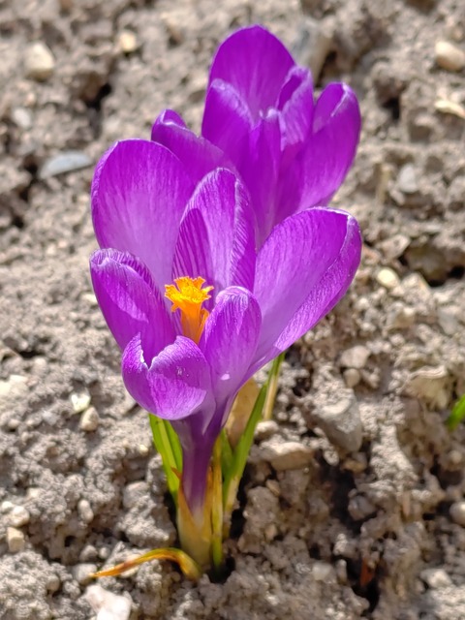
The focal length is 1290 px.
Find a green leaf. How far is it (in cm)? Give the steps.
Position in the image: (241, 454)
Edge pixels: (225, 522), (265, 384)
Span in pixels = sqrt((265 - 225)**2 + (522 - 384)**2) = 144 px
Actual span ~ 3.2 cm
Depth = focal length * actual span / span in pixels = 1290 * 3.2 / 144 = 28.7 cm
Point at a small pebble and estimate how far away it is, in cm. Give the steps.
Position in the image: (342, 421)
Edge pixels: (340, 390), (350, 451)
Span in pixels = sqrt((350 - 340)**2 + (451 - 390)**2) = 62 px
Actual span ~ 1.5 cm
Depth = focal length * actual span / span in pixels = 1290 * 1.5 / 62 = 31.2 cm
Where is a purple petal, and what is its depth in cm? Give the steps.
Position in the image: (304, 273)
Edge pixels: (258, 364), (337, 211)
Span in pixels = sqrt((337 - 258)**2 + (364 - 211)**2) = 172 px
Actual span ~ 3.3 cm
Depth = focal length * actual span / span in pixels = 1290 * 3.3 / 172 = 24.8 cm
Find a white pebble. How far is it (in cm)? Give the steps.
Position in the image: (39, 61)
Edge pixels: (36, 43), (42, 80)
Span in pixels = sqrt((42 - 36)**2 + (80 - 43)**2) = 37 px
Actual span ~ 1.2 cm
Depth = focal length * actual span / span in pixels = 1290 * 1.2 / 37 = 41.8 cm
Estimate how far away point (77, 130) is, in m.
0.399
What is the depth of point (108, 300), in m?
0.246
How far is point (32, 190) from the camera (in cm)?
38.6
